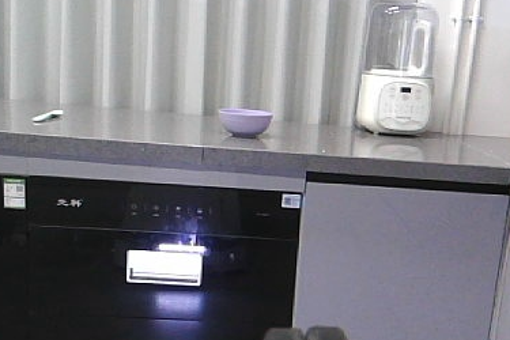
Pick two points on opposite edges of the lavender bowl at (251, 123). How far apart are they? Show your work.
Physical size ≈ 11.3 cm
Edges: (221, 121), (268, 125)
Size in the image = √((268 − 221)² + (125 − 121)²) = 47 px
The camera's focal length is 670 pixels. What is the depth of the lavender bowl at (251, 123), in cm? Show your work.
Distance = focal length × physical size ÷ size in the image = 670 × 11.3 ÷ 47 = 161.1 cm
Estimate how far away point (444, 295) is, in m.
1.562
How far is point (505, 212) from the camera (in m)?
1.519
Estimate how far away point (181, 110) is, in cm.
207.0
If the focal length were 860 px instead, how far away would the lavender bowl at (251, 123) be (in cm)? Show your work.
Distance = focal length × physical size ÷ size in the image = 860 × 11.3 ÷ 47 = 206.8 cm
